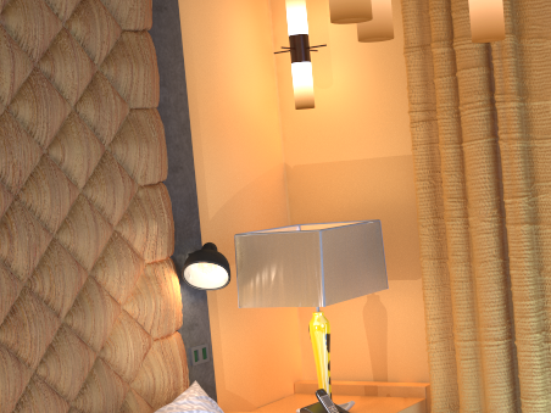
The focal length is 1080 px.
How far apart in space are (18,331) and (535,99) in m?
2.09

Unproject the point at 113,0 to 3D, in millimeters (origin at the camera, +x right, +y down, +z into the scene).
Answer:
(-588, -759, 4104)

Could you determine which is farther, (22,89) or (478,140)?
(478,140)

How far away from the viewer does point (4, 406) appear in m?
3.57

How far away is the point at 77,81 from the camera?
3.91 metres

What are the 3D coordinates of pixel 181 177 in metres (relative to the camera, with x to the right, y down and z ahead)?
(-0.37, -0.12, 4.39)

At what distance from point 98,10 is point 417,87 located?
129cm

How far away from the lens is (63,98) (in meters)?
3.89

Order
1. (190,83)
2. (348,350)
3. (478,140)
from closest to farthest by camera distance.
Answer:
(478,140) < (190,83) < (348,350)

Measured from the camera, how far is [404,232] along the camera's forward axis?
4.72 metres

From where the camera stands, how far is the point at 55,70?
3847 millimetres

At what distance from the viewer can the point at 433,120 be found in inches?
174

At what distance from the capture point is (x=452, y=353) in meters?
4.46

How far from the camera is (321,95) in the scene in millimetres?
4915

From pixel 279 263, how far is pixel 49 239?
92 cm

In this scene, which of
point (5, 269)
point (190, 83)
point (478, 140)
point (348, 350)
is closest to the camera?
point (5, 269)

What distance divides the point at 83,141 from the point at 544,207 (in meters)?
1.76

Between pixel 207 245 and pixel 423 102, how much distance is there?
1.05 meters

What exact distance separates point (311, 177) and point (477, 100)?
1.02 m

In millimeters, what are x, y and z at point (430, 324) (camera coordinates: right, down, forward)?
(645, 492, 4447)

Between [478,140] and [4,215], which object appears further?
[478,140]

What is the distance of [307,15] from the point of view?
16.2ft

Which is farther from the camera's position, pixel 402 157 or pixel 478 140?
pixel 402 157
